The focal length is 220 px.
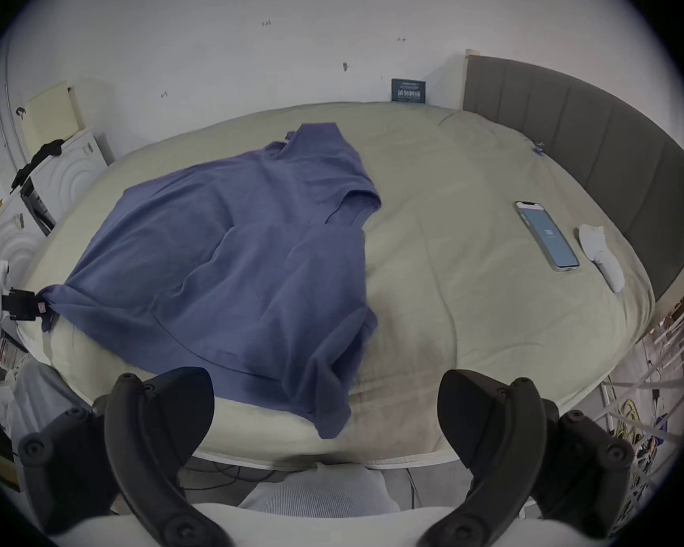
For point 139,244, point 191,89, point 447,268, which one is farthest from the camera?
point 191,89

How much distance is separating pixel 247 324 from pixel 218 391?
66mm

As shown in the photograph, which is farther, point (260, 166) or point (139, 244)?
point (260, 166)

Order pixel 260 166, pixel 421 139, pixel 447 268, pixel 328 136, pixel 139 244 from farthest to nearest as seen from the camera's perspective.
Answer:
pixel 421 139 > pixel 328 136 > pixel 260 166 > pixel 139 244 > pixel 447 268

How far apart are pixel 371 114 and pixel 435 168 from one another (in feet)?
1.34

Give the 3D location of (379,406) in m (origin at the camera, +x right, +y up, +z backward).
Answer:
(0.030, -0.100, -0.149)

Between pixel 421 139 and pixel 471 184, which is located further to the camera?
pixel 421 139

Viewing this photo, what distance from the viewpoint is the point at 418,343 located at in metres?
0.18

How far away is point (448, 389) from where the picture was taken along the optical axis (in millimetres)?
84

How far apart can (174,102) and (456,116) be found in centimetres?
135.8

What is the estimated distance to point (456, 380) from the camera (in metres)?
0.08

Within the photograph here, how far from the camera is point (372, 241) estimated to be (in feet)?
0.82

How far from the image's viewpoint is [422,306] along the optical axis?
0.653 ft

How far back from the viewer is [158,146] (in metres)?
0.73

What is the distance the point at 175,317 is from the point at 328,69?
1.13 metres

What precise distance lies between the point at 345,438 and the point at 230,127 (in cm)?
94.3

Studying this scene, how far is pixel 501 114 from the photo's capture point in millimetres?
542

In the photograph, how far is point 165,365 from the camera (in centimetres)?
15.8

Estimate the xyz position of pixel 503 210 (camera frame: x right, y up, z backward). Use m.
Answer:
(0.253, 0.094, -0.285)

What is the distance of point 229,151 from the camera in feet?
1.51

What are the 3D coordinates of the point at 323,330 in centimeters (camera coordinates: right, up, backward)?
(-1.5, -4.6, -17.9)

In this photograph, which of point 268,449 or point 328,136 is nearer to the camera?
point 268,449

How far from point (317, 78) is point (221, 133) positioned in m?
0.55
